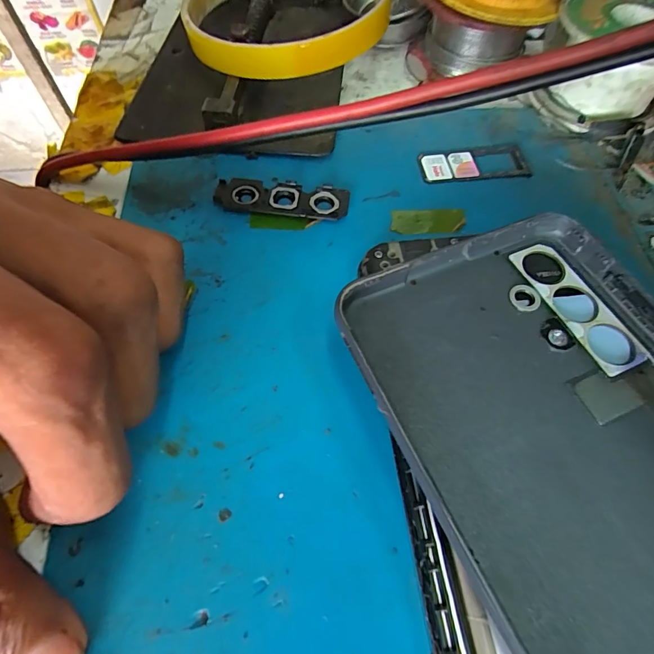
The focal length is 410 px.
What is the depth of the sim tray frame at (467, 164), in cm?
14.2
